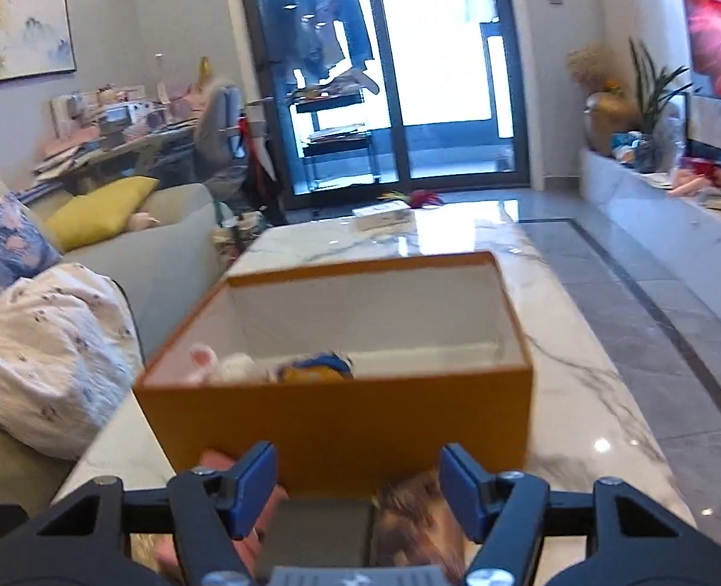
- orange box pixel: <343, 421>
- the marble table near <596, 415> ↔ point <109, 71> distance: 2.91 metres
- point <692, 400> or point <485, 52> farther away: point <485, 52>
